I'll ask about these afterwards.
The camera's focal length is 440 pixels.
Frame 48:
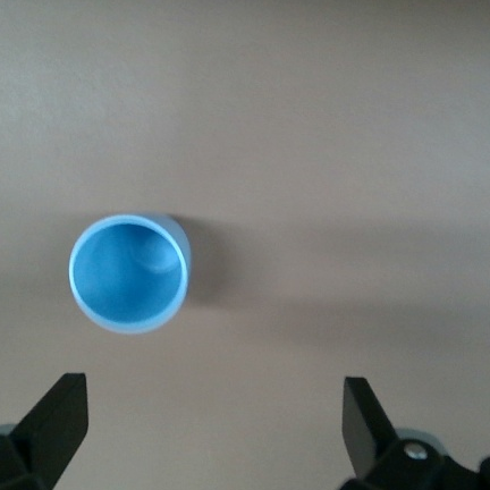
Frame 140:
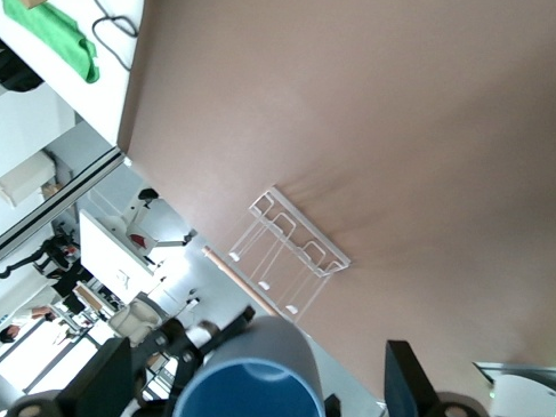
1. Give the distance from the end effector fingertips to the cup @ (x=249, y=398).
11.7 centimetres
